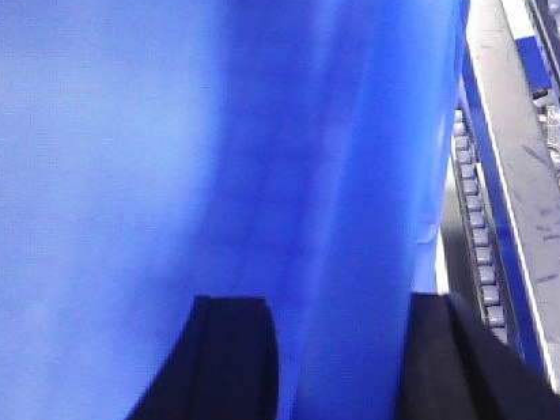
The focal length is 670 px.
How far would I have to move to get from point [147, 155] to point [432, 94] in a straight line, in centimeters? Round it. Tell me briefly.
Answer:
Estimated: 20 centimeters.
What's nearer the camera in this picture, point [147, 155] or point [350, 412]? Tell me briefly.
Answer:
I'd say point [350, 412].
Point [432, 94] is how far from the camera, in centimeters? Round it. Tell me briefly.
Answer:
The depth is 14 centimeters.
